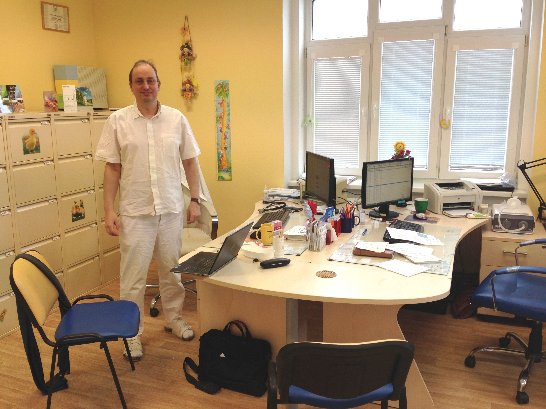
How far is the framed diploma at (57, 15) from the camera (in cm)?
471.1
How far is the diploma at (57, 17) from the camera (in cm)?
471.1
